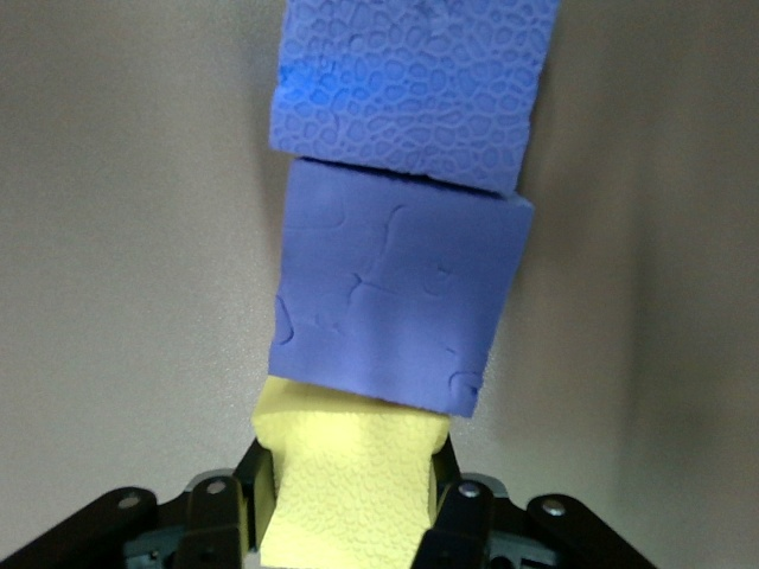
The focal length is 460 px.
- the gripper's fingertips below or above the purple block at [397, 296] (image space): below
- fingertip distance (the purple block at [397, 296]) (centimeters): 7.7
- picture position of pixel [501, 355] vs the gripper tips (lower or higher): higher
